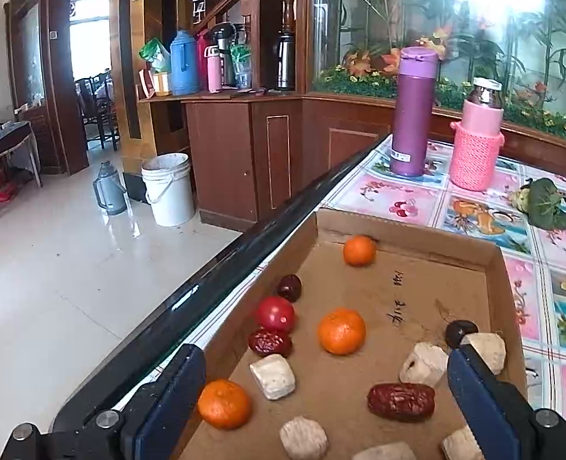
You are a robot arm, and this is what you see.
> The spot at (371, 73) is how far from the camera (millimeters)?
1324 mm
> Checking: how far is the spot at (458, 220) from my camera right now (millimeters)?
413 mm
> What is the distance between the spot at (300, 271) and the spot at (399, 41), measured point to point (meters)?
1.296 m
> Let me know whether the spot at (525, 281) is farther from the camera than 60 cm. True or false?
False
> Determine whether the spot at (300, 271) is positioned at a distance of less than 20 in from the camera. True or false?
True
